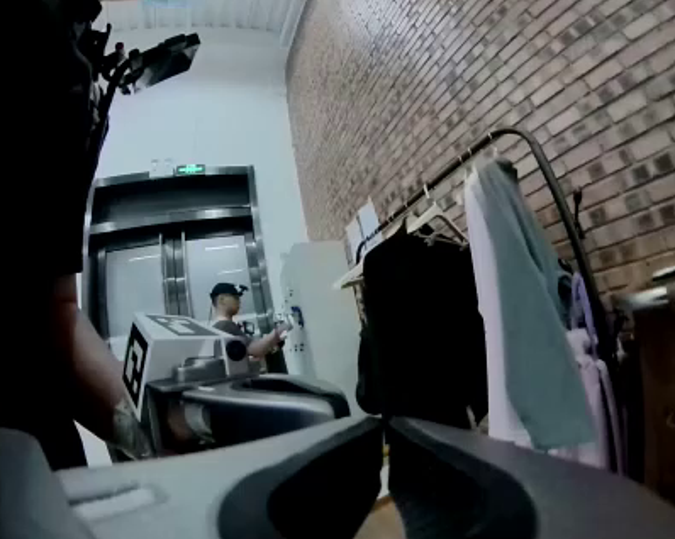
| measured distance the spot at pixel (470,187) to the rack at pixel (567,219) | 236 mm. |
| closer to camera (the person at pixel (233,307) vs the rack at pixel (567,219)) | The rack. |
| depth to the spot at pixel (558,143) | 556 mm. |
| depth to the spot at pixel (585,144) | 481 mm. |
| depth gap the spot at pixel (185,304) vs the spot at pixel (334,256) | 542 mm. |
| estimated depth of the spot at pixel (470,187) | 453 mm. |
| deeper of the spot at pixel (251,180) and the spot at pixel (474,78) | The spot at pixel (251,180). |
